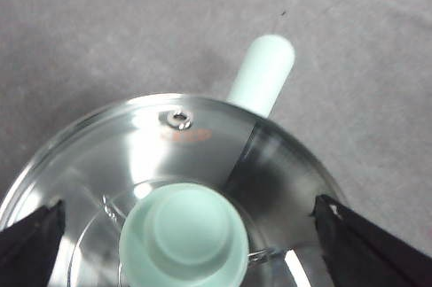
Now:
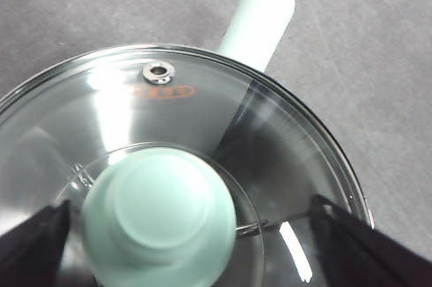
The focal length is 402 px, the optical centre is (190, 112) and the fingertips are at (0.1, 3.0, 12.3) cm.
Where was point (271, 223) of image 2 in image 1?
[277, 251]
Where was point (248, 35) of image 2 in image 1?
[254, 84]
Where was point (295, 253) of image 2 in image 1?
[298, 276]
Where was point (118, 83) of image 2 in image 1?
[145, 128]
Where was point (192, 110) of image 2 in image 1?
[208, 149]
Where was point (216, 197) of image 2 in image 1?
[233, 224]
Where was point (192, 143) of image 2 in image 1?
[207, 178]
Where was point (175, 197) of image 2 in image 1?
[202, 224]
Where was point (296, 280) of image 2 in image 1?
out of view
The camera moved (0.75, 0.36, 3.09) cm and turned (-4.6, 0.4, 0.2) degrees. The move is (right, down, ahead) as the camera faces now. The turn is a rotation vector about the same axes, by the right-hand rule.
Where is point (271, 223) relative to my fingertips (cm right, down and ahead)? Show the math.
Match in image 1: (277, 251)
Lens distortion: small
Without the rotation = (277, 251) rotated by (4.6, -0.4, -0.2) degrees = (272, 215)
Shift in y = 215 − 223 = -8 px, too small to triangulate
Depth ≈ 17.2 cm
Right of the camera = (x − centre x) × depth / focal length = (271 − 190) × 17.2 / 402 = 3.5 cm
Down from the camera = (y − centre y) × depth / focal length = (223 − 112) × 17.2 / 402 = 4.7 cm
From the fingertips = (right, down, depth) − fingertips = (3.5, 4.7, 17.2) − (0.1, 3.0, 12.3) = (3.4, 1.7, 4.9) cm
Between the fingers? no
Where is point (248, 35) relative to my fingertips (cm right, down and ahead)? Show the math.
Match in image 1: (254, 84)
Lens distortion: small
Without the rotation = (254, 84) rotated by (4.6, -0.4, -0.2) degrees = (252, 51)
Shift in y = 51 − 35 = 16 px
Pixels from centre = 51 − 112 = -61 px
Depth = (focal length × move down − pixels from centre × move ahead) / shift = (402 × 0.36 − (-61) × 3.09) / 16 = (144.72 − (-188.49)) / 16 = 333.21 / 16 = 20.8 cm
Right of the camera = (x − centre x) × depth / focal length = (248 − 190) × 20.8 / 402 = 3.0 cm
Down from the camera = (y − centre y) × depth / focal length = (35 − 112) × 20.8 / 402 = -4.0 cm
From the fingertips = (right, down, depth) − fingertips = (3.0, -4.0, 20.8) − (0.1, 3.0, 12.3) = (2.9, -7.0, 8.5) cm
Between the fingers? no
